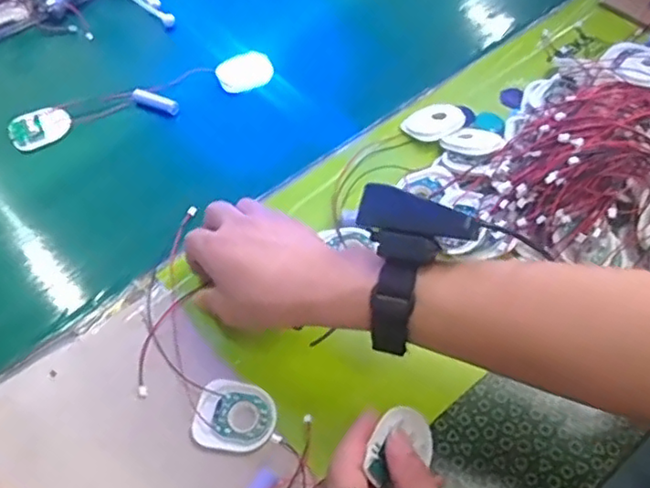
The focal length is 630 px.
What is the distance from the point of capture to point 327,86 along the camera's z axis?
3.263 ft

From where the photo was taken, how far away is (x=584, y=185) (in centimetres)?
48.1

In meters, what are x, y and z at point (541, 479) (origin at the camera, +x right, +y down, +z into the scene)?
(0.147, 0.159, 0.427)

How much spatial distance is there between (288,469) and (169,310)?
0.16 m

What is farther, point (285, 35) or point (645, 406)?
point (285, 35)

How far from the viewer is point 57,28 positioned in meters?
0.76

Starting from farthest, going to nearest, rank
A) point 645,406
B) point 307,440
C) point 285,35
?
point 285,35 > point 307,440 > point 645,406

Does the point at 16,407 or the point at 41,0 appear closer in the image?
the point at 16,407

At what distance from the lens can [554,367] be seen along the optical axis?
352 millimetres

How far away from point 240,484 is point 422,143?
34.1cm

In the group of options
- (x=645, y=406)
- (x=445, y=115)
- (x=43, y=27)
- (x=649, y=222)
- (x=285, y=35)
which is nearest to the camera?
(x=645, y=406)

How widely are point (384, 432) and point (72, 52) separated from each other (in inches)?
23.50

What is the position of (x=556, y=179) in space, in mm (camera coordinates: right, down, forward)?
(177, -49, 484)

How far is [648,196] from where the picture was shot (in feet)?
1.66

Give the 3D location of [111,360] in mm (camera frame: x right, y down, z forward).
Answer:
(-164, 90, 486)

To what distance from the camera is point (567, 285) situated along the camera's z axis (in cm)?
34.2

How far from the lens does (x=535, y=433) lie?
1.456ft

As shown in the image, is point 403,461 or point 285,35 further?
point 285,35

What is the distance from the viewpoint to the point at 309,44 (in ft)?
3.17

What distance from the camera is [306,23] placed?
95.3 centimetres

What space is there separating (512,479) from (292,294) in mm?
197

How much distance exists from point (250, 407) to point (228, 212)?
14.4 centimetres

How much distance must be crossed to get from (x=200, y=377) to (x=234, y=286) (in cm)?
9.2
